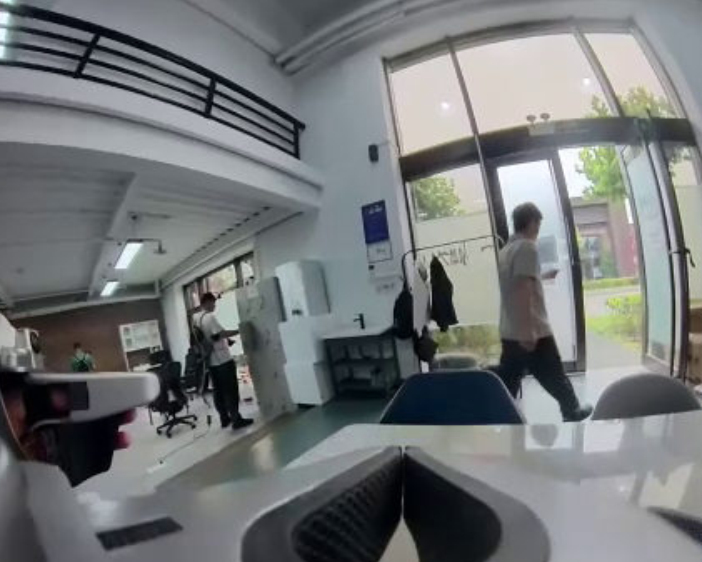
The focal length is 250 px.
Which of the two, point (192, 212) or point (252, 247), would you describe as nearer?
point (192, 212)

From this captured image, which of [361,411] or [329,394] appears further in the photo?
[329,394]

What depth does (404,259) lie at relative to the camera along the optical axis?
8.471 ft

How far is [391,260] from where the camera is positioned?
8.740 ft

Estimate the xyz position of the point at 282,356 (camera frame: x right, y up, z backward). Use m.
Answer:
(-0.831, -0.862, -2.918)

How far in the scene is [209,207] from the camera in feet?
10.542

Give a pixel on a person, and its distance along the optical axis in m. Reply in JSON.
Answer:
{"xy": [532, 306], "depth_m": 1.141}

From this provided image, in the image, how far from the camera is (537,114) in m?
1.992

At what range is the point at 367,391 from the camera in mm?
2613

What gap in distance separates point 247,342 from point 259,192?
6.201 feet

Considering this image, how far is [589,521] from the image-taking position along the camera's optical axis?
0.123m

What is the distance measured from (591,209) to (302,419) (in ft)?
11.954

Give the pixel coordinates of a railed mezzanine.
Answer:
[124,64]

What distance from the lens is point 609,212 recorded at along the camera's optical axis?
1.683 m

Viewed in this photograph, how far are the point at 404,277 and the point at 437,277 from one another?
1.457ft

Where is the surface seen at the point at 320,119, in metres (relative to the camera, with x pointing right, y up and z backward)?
(-0.474, 2.185, -3.274)

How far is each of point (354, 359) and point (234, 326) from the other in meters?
2.940

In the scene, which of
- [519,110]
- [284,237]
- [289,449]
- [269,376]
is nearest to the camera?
[289,449]

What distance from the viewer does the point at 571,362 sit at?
5.901 ft
